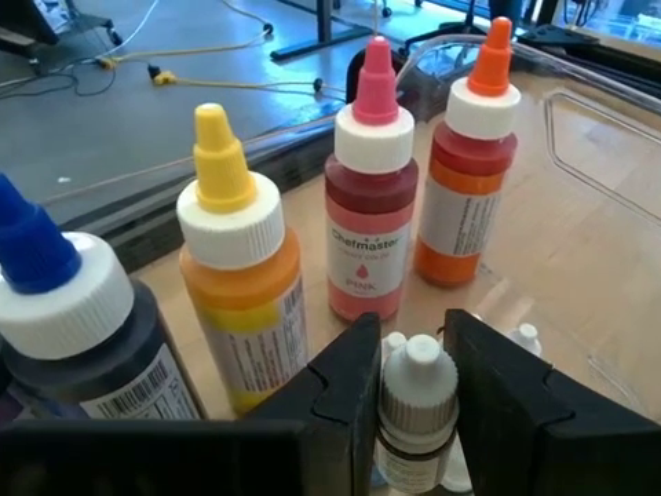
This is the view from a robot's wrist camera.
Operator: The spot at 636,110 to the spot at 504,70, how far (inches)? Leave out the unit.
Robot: 10.6
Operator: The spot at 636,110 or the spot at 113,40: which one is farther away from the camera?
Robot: spot at 113,40
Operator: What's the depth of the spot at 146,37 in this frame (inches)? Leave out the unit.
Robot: 103.2
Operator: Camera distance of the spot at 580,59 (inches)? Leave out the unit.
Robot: 15.7
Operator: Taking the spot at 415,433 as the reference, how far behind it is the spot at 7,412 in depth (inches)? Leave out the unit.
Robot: 0.9
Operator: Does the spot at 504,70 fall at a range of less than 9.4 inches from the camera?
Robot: Yep
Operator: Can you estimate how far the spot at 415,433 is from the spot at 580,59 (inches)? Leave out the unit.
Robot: 17.1
